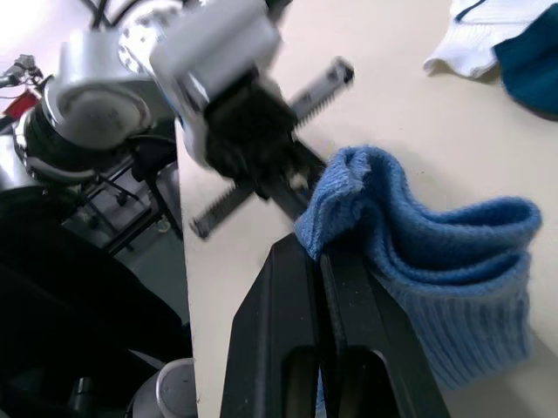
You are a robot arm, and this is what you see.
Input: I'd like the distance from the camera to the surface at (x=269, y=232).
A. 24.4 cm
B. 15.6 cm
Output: A
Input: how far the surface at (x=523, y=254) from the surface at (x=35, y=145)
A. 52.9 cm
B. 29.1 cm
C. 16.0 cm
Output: B
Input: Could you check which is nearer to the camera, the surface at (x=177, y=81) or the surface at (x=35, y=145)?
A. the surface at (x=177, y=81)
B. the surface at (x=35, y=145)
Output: A
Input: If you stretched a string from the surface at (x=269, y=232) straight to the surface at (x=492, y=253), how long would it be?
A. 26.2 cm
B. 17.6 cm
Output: B
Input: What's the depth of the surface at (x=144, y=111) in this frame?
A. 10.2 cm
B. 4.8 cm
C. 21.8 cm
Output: C
